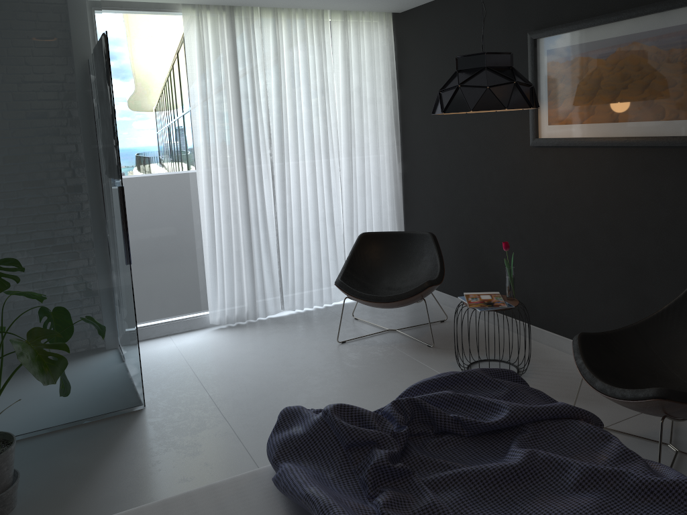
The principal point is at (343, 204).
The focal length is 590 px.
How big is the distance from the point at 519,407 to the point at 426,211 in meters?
3.31

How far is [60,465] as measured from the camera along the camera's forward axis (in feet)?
9.27

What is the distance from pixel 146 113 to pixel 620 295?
3456 millimetres

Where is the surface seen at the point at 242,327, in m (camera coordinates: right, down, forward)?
(-0.80, 0.97, 4.69)

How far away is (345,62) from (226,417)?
3012 mm

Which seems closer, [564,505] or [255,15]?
[564,505]

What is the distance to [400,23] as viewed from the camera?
5.13m

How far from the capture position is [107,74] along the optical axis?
3142mm

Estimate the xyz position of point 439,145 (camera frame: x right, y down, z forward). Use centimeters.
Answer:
(78, -48, 482)

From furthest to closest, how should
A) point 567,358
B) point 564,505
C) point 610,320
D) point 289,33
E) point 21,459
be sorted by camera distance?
1. point 289,33
2. point 567,358
3. point 610,320
4. point 21,459
5. point 564,505

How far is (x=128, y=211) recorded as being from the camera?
4.45 meters

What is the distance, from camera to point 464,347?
13.2 ft

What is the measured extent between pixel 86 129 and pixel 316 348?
210 centimetres

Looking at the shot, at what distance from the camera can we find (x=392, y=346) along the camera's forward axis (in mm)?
4112

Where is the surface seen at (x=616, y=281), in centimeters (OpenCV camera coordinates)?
(158, 44, 343)

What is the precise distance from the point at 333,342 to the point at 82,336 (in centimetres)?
173

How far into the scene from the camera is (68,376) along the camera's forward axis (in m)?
3.18

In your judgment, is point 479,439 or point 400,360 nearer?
point 479,439

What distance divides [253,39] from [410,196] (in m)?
1.90

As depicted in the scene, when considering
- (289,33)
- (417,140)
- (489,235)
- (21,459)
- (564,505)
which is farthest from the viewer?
(417,140)

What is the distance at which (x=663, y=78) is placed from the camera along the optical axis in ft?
9.96

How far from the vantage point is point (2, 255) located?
299cm

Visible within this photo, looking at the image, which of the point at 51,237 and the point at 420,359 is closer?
the point at 51,237
